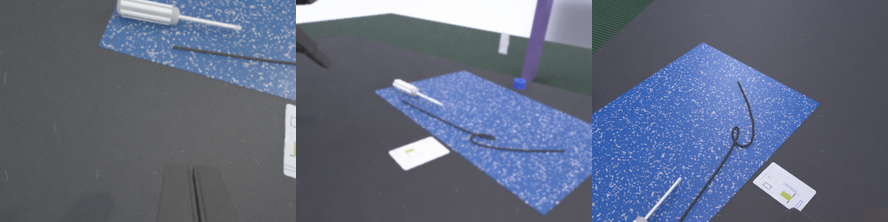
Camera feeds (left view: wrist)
Query: depth from camera for the spot at [193, 89]
[A] 23.5 cm
[B] 14.6 cm
[C] 38.1 cm
[D] 9.0 cm
Result: [A] 23.5 cm
Query: Estimate the camera's range to the screwdriver at pixel [159, 13].
[A] 24.5 cm
[B] 8.4 cm
[C] 14.4 cm
[D] 4.9 cm
Result: [A] 24.5 cm
Query: Can you tell if the spot at [113, 28] is closer to the camera than the spot at [28, 137]?
[A] No
[B] Yes
Result: [A] No
Query: Give me the depth of the spot at [250, 122].
[A] 10.4 cm
[B] 22.6 cm
Result: [B] 22.6 cm
Query: depth from camera for the spot at [11, 48]
[A] 23.7 cm
[B] 12.8 cm
[C] 6.9 cm
Result: [A] 23.7 cm
